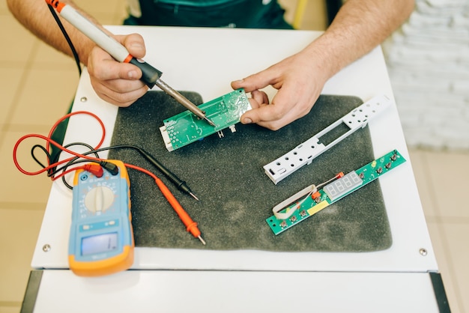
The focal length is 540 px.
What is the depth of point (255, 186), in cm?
84.3
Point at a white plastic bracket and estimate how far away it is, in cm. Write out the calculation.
Position in the image: (319, 147)
Edge pixels: (268, 176), (388, 98)
Size in pixels = √((388 − 268)² + (176 − 98)²) = 143 px
Actual size ≈ 22.7 cm
Depth = focal length × actual size ÷ size in pixels = 540 × 22.7 ÷ 143 = 85.7 cm
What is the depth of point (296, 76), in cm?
91.4
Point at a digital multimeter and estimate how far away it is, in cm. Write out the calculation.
Position in the image: (101, 223)
Edge pixels: (97, 275), (107, 160)
Size in pixels = √((107 − 97)² + (275 − 160)²) = 115 px
Actual size ≈ 16.2 cm
Depth = focal length × actual size ÷ size in pixels = 540 × 16.2 ÷ 115 = 76.1 cm
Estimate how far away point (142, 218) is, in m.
0.81
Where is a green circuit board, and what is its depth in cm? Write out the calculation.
Position in the image: (335, 192)
Edge pixels: (270, 228), (401, 156)
Size in pixels = √((401 − 270)² + (228 − 156)²) = 149 px
Actual size ≈ 22.8 cm
Depth = focal length × actual size ÷ size in pixels = 540 × 22.8 ÷ 149 = 82.6 cm
